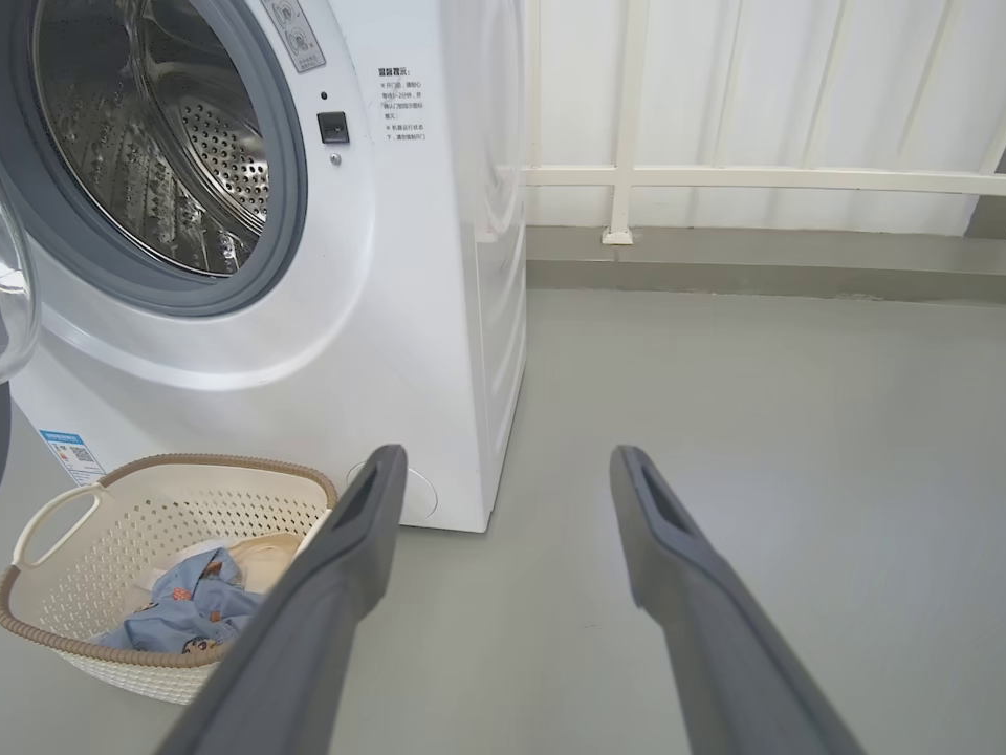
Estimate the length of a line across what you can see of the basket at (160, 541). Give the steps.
Real size ≈ 23.0 cm
Edges: (71, 663), (224, 456)
Size in the image = √((224 − 71)² + (663 − 456)²) = 257 px
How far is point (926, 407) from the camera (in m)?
0.777
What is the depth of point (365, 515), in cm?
8.1
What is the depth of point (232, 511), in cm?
59.8
